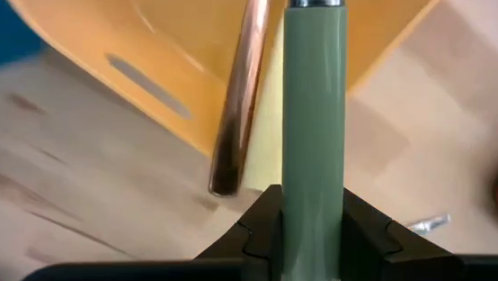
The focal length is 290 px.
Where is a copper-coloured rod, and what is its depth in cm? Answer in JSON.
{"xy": [241, 97], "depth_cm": 13.1}
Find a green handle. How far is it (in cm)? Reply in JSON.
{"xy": [313, 197], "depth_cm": 8.0}
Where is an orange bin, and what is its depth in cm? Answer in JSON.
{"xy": [176, 44], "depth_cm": 19.1}
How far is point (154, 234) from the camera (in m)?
0.25
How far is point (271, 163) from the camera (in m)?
0.13
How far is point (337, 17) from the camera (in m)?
0.07
